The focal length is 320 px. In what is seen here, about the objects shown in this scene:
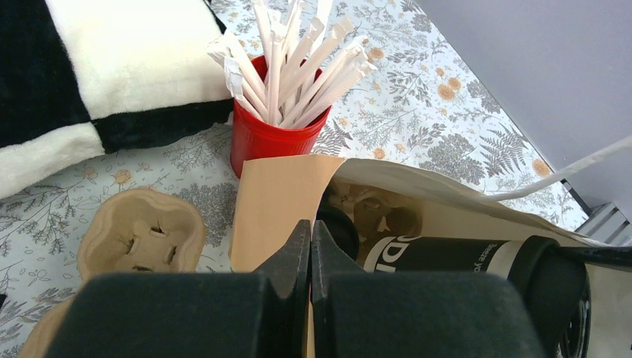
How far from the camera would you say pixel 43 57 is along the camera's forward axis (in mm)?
269

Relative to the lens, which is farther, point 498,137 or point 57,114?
point 498,137

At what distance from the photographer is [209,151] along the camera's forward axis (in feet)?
1.485

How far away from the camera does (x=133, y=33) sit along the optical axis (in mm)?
298

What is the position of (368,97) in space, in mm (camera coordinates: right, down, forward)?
(92, -154, 581)

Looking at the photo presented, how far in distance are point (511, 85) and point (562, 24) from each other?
0.136 meters

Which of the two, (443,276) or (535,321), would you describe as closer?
(443,276)

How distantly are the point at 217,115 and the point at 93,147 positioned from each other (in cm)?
13.1

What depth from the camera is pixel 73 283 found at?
34.4 centimetres

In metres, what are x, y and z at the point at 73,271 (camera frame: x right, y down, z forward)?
(-0.269, 0.097, 0.349)

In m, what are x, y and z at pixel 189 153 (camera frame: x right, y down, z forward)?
(-0.177, -0.041, 0.443)

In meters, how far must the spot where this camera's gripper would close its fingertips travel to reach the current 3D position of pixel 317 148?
0.363

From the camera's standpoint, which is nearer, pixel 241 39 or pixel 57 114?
pixel 57 114

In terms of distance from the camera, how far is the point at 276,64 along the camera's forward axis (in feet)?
1.090

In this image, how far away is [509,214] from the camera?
0.676 feet

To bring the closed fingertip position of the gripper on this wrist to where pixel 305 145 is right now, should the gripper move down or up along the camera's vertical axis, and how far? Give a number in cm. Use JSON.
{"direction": "up", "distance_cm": 6.1}

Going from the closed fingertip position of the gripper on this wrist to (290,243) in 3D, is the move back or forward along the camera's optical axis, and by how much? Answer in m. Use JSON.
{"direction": "back", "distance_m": 0.039}

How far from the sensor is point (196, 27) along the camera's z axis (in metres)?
0.331

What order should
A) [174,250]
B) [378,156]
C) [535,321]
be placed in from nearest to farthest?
[535,321], [174,250], [378,156]

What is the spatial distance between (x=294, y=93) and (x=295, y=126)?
3.8cm

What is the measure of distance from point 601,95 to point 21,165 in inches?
33.94

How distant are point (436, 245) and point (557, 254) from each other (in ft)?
0.214

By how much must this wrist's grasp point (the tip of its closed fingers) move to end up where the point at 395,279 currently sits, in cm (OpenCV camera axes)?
(1.1, -0.8, -11.5)

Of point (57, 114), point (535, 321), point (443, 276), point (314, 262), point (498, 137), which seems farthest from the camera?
point (498, 137)

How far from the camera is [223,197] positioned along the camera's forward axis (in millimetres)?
430

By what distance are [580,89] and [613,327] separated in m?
0.611

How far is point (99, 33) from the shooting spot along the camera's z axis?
11.27 inches
